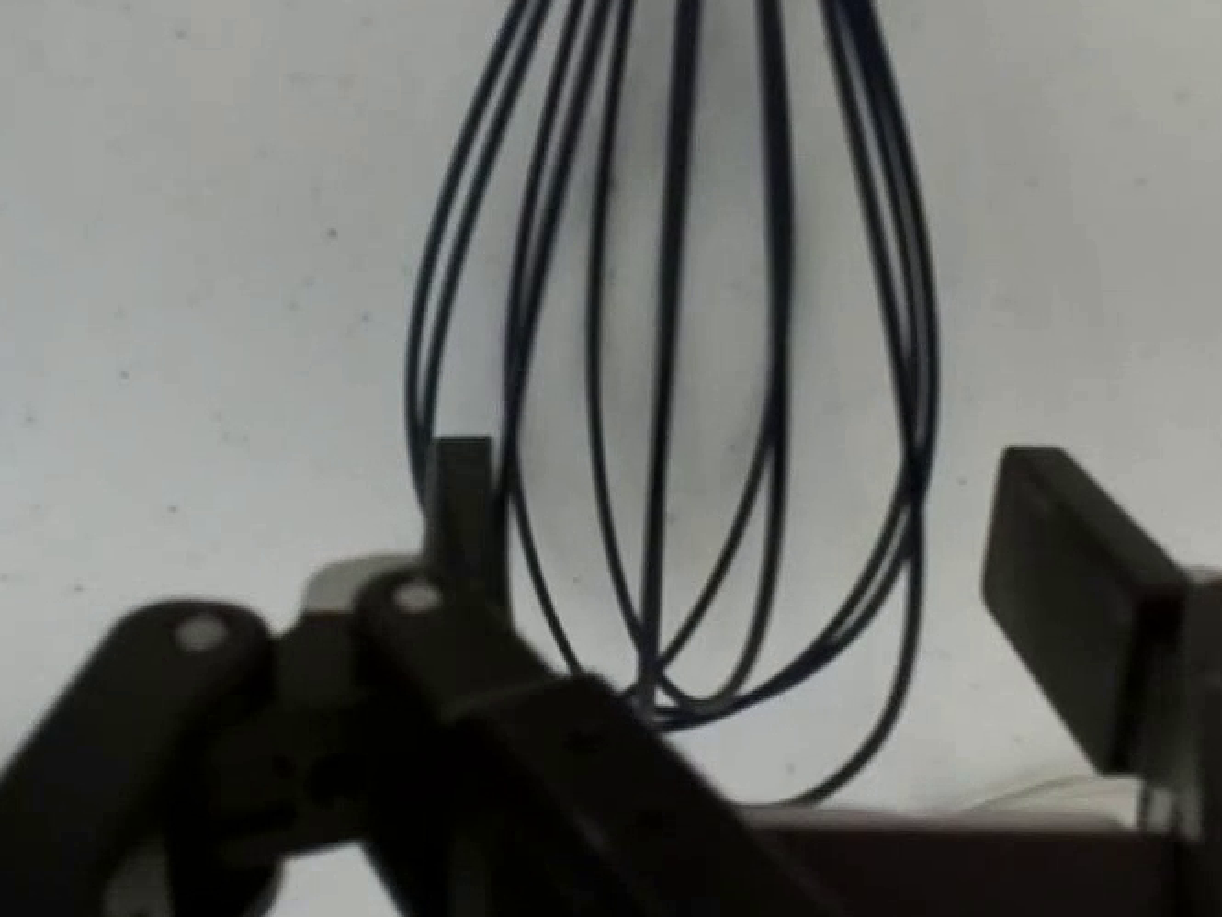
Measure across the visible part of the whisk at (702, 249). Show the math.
True size ~ 7.0 cm
Opposite edges: (423, 249), (927, 249)
Size in pixels = 927 - 423 = 504 px
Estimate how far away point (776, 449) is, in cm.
20.4
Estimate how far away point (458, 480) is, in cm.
14.9
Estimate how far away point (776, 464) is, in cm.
20.5
